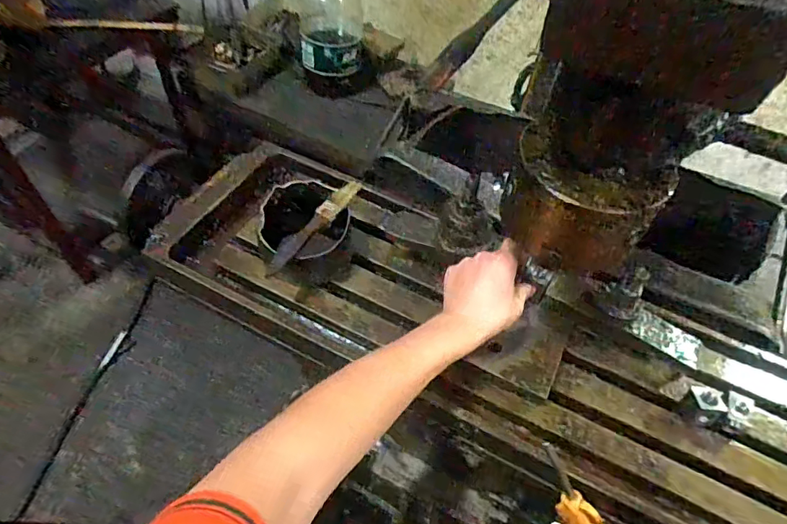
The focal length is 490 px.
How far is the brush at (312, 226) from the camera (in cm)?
54.6
